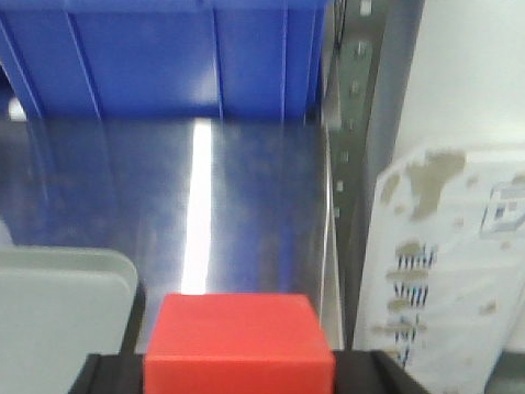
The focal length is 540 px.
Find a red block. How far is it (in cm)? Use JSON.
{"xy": [241, 364], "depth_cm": 9.5}
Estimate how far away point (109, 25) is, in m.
0.510
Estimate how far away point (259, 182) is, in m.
0.499
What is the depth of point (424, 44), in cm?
72.1
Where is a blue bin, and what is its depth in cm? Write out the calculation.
Pixel: (79, 56)
Endpoints: (0, 58), (319, 58)
Size in the image = 319 − 0 = 319 px
Physical size ≈ 31.8 cm
Depth = focal length × physical size / size in the image = 540 × 31.8 / 319 = 53.8 cm
